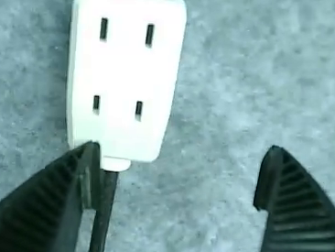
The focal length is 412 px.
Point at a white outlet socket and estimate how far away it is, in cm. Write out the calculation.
Location: (124, 73)
Edges: (68, 72), (175, 85)
Size in the image = √((175 - 68)² + (85 - 72)²) = 108 px
Real size ≈ 3.0 cm
Depth = focal length × real size / size in the image = 412 × 3.0 / 108 = 11.4 cm
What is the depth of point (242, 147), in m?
0.141
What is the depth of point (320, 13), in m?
0.127
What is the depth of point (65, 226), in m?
0.096
